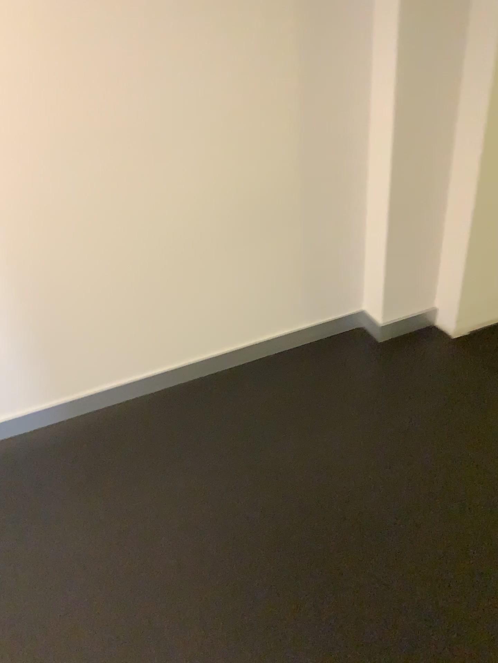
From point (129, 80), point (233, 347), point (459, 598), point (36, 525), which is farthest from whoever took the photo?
point (233, 347)

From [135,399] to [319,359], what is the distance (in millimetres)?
723

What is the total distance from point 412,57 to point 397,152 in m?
0.28

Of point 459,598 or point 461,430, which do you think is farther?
point 461,430

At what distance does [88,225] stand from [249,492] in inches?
37.5

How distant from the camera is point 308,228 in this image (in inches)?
77.6

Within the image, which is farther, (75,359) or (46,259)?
(75,359)

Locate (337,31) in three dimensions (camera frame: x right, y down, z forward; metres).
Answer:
(0.26, -0.89, 1.63)

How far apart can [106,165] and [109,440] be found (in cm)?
92

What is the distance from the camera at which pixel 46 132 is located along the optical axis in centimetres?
150

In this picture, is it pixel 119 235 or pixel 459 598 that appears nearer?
pixel 459 598

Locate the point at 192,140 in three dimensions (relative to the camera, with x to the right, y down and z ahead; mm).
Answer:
(-175, -572, 1655)

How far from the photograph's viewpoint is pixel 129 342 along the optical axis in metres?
1.96

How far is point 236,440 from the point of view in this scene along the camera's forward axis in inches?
73.2

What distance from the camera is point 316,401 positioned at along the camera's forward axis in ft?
6.49

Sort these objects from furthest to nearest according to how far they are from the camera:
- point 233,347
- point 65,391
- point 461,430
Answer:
point 233,347 → point 65,391 → point 461,430

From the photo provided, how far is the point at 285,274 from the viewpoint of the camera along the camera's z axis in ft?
6.71

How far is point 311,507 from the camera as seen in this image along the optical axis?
162 centimetres

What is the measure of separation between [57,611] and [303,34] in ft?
5.70

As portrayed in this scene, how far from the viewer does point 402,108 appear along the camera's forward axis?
1.72 meters

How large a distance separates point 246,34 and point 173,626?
159cm

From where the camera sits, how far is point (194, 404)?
2.02 m

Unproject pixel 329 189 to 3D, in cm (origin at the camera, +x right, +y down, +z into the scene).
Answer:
(28, -49, 192)
